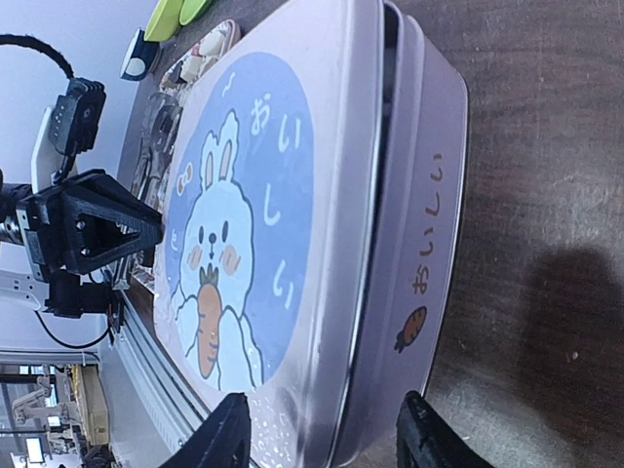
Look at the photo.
Ignoring left-right and up-down, how far ahead of the fingers along the gripper's pointing direction is the lid near (263, 253)? Roughly is fine. Use a full sentence. Answer: The lid near (263, 253) lies ahead of the gripper tips, along the gripper axis, by 4 centimetres.
how much left or right till im lined up with the lid near (263, 253)
Roughly is fine. Use a full sentence. Answer: The sideways correction needed to align the end effector with the lid near (263, 253) is 2 centimetres left.
The lid near (263, 253): does the gripper go up or down in its camera picture to point straight at it? Use a full sentence. Answer: In the camera picture, the vertical way to aim at the lid near (263, 253) is up.
